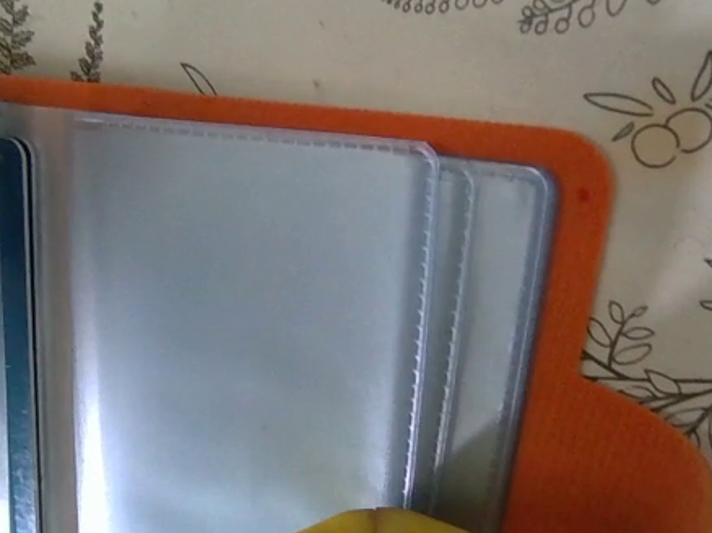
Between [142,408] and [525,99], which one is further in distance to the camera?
[142,408]

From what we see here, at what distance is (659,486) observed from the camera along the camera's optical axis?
0.251ft

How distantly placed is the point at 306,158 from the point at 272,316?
23mm

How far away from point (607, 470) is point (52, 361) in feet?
0.29

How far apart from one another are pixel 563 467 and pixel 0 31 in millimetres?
117

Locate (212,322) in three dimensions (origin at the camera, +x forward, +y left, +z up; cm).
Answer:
(9.5, 2.1, -0.8)

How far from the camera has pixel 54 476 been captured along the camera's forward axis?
11.3 centimetres

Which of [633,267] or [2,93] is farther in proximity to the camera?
[2,93]

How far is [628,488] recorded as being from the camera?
0.08m

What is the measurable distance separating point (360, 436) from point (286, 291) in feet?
0.07

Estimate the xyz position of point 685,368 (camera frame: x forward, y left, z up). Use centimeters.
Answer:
(7.6, -4.0, -1.2)

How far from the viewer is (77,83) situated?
0.11 m

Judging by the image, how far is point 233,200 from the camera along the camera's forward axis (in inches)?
3.55

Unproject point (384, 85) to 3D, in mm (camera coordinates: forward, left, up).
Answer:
(86, -4, 24)

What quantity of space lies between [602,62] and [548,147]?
1.1 cm

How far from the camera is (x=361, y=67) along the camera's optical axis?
8.7cm

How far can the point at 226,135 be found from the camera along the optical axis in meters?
0.09

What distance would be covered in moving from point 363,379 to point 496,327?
20 mm

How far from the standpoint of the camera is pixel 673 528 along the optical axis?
0.08m

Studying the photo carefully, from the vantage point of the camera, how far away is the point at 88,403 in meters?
0.11

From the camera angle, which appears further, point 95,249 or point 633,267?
point 95,249
